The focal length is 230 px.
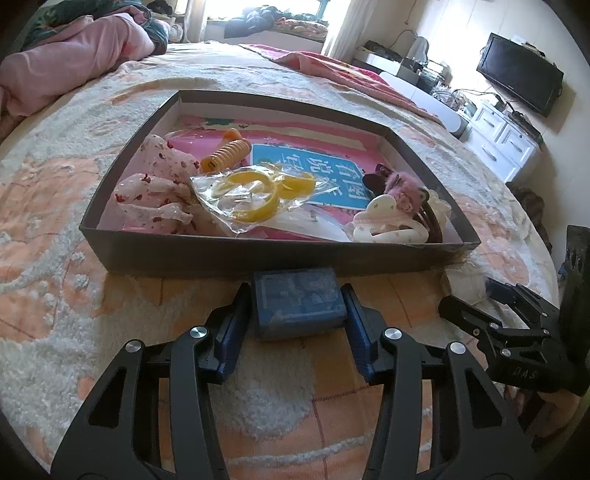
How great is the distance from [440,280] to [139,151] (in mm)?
267

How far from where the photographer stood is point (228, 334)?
78mm

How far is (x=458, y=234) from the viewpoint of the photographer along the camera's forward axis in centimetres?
19.2

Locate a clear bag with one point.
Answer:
(254, 196)

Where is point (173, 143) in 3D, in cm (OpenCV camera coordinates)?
(-12.1, -9.2, 19.1)

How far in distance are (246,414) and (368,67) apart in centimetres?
292.9

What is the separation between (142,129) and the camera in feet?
0.46

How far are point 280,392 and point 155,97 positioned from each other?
0.43 meters

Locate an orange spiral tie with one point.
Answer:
[227, 153]

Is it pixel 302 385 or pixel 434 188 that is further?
pixel 434 188

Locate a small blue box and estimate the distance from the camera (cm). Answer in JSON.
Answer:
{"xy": [299, 301], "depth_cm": 9.9}

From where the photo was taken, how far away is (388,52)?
78.24 inches

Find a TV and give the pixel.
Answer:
(520, 79)

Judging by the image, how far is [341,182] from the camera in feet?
0.70

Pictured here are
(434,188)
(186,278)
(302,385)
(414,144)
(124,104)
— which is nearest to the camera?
(302,385)

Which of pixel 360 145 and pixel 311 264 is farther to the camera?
pixel 360 145

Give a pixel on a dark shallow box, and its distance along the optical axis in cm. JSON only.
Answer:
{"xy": [258, 255], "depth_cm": 10.5}

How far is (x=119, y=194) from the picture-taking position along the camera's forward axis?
7.9cm

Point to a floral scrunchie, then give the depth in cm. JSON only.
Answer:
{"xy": [155, 192], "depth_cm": 9.9}

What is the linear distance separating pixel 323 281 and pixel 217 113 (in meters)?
0.25

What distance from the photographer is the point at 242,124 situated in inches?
9.78

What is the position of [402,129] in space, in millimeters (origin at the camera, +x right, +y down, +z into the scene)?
(259, -256, 462)

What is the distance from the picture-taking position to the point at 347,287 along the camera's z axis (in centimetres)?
11.0
